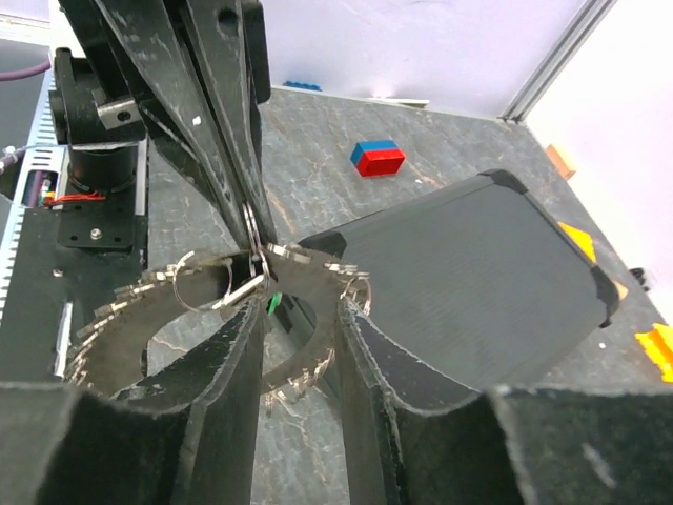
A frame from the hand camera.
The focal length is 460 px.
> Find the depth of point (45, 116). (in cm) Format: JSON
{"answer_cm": 51.7}
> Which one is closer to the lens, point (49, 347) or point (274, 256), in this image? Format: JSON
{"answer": "point (274, 256)"}
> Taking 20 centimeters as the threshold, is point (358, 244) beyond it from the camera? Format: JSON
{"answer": true}
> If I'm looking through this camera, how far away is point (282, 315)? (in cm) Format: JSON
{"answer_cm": 43.9}
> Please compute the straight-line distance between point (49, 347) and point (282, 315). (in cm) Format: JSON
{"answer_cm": 20.4}
